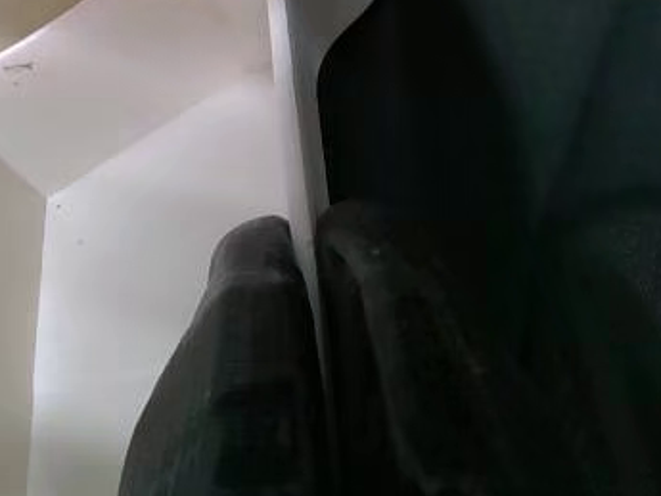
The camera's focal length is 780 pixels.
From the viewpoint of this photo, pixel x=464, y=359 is 2.5 inches away.
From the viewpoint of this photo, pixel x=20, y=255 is 5.7 inches away.
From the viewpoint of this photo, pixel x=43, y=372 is 5.4 inches away.
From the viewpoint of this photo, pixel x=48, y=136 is 5.8 inches away.
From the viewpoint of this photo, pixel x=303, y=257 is 3.4 inches away.
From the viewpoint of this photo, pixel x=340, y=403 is 2.8 inches away.
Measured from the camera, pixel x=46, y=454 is 5.1 inches away.
